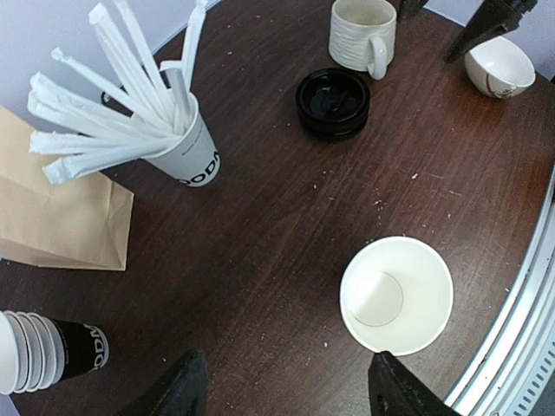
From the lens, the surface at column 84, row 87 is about 425 mm away.
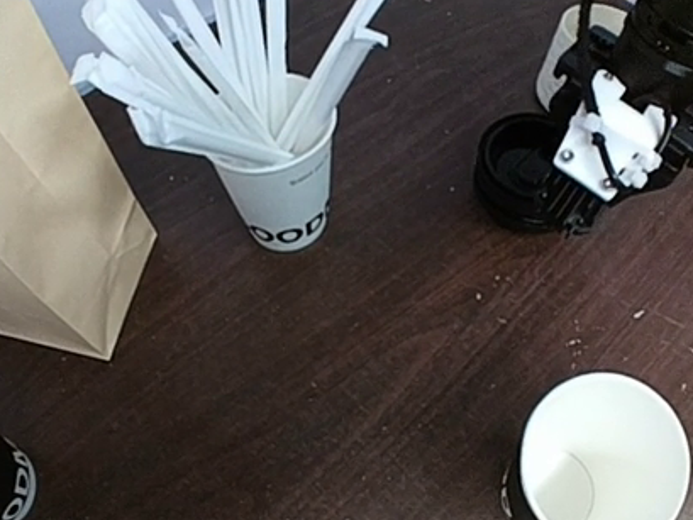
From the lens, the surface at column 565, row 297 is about 397 mm away.
